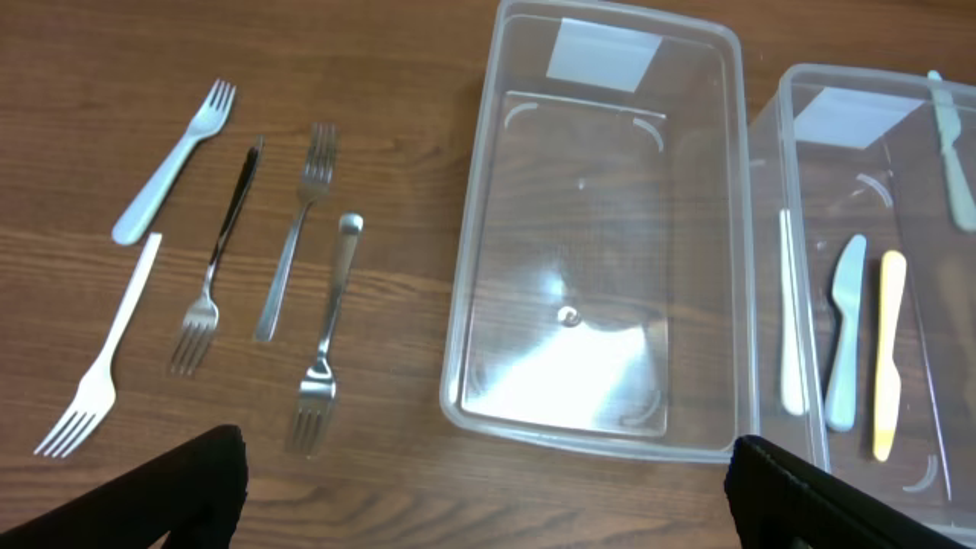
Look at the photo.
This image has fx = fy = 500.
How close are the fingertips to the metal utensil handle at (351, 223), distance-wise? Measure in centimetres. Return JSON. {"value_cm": 33.8}
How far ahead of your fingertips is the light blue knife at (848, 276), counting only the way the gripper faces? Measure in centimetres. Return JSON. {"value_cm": 30.1}
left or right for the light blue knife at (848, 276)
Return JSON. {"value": "right"}
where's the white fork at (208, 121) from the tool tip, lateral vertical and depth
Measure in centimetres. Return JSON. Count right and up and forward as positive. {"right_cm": -24.0, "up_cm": 0.7, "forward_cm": 36.3}
